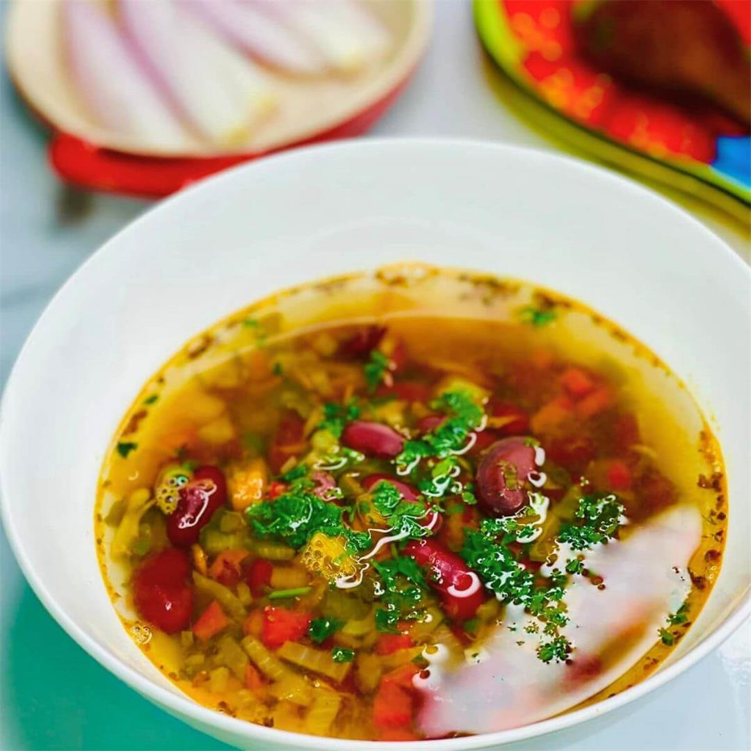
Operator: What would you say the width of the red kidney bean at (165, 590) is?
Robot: 11 mm.
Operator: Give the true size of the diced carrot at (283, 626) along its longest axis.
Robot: 10 mm.
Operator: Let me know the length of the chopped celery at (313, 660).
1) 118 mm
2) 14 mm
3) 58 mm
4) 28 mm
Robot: 2)
